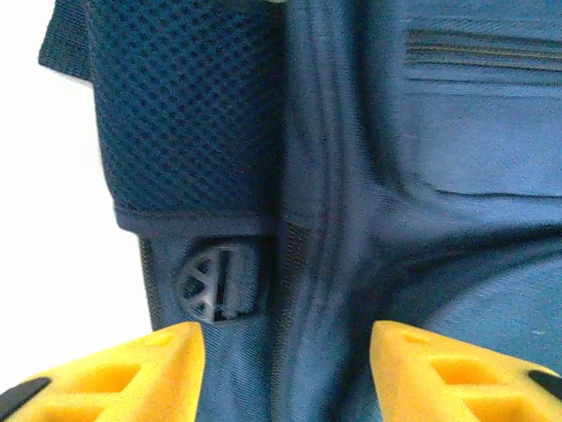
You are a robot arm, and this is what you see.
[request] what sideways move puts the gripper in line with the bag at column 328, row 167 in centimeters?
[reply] right by 1.0 cm
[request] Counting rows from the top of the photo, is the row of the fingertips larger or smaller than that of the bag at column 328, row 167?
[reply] larger
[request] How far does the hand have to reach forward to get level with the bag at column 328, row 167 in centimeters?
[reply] 1.0 cm
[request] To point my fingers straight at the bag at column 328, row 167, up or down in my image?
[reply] up
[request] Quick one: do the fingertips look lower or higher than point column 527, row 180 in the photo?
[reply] lower
